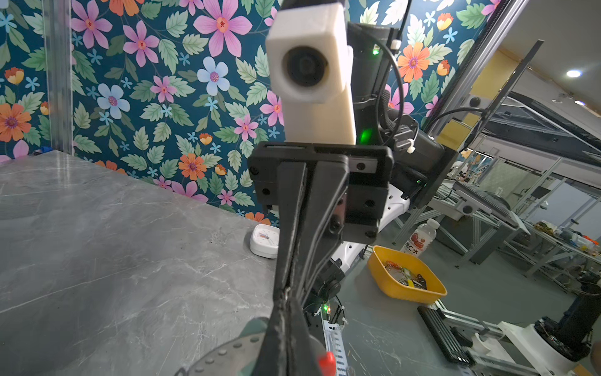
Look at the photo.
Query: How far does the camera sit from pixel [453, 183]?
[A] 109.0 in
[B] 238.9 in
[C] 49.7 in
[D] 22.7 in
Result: D
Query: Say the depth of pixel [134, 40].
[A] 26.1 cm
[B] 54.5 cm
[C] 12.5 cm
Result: B
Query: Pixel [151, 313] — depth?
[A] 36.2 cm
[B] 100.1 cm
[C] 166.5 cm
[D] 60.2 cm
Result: A
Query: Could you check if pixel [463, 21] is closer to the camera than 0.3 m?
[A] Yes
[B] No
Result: B
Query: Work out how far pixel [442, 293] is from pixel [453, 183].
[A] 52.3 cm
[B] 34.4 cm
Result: B
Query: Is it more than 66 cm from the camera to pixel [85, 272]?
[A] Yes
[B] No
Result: B
